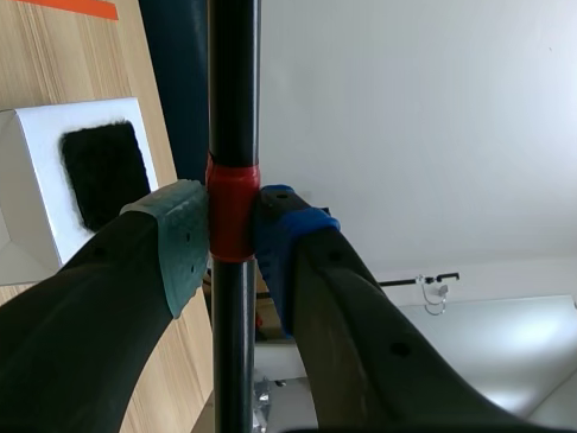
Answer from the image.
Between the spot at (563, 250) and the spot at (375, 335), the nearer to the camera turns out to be the spot at (375, 335).
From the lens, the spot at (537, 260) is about 2.33 metres away.
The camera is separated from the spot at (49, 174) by 0.30 metres.
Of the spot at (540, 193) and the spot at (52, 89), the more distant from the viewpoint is the spot at (540, 193).
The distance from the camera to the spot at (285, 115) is 1.73 metres.
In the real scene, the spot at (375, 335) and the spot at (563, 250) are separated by 2.57 metres, point to point.
